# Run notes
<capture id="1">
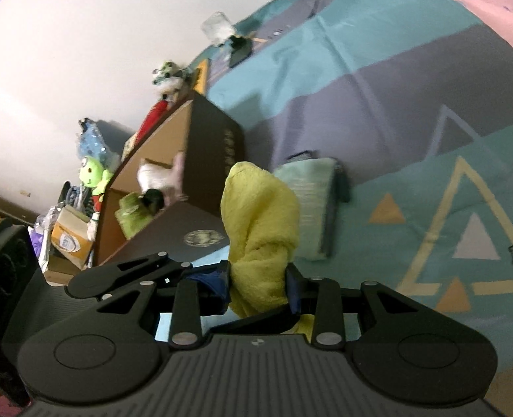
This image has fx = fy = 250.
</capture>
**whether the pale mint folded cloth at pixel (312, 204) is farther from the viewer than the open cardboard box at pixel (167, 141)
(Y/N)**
N.

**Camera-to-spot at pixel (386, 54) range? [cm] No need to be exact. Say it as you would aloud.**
Twenty-four centimetres.

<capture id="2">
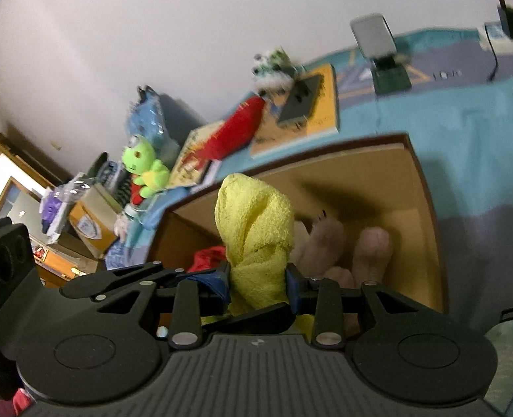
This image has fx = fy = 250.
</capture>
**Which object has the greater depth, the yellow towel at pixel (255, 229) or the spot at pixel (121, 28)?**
The spot at pixel (121, 28).

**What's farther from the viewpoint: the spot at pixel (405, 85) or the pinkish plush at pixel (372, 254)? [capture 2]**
The spot at pixel (405, 85).

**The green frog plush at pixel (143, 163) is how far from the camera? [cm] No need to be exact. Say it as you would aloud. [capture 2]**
Sixty-one centimetres.

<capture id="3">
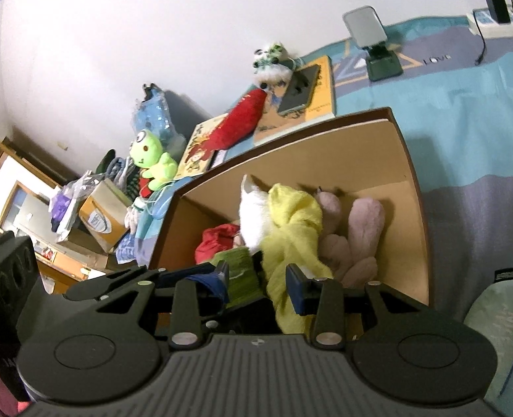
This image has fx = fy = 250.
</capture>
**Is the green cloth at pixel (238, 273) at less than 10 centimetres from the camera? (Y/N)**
N.

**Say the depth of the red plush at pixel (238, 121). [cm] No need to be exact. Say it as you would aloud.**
Fifty-two centimetres.

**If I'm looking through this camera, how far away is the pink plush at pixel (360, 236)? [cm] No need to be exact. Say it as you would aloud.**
Twenty-two centimetres.

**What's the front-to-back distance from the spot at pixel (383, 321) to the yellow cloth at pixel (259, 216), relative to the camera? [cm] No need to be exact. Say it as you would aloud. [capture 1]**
Nine centimetres.

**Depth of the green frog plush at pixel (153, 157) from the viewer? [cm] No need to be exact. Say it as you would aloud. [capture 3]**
Sixty-four centimetres.

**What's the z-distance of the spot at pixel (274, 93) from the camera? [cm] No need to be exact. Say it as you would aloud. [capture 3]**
Fifty-four centimetres.

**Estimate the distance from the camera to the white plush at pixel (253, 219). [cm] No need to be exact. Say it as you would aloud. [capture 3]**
Twenty-six centimetres.

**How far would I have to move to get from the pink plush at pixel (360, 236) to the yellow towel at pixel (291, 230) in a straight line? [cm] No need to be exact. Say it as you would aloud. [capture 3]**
Eight centimetres.

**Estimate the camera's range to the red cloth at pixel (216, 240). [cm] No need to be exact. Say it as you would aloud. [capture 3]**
Thirty-two centimetres.

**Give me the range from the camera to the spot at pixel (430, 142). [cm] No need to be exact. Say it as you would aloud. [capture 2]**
Twenty-five centimetres.

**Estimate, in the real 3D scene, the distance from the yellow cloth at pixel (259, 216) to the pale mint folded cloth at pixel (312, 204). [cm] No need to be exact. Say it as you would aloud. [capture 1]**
Ten centimetres.

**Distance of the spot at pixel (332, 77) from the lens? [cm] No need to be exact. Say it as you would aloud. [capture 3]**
Forty-five centimetres.

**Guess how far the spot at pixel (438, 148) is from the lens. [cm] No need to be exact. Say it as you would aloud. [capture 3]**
Twenty-three centimetres.

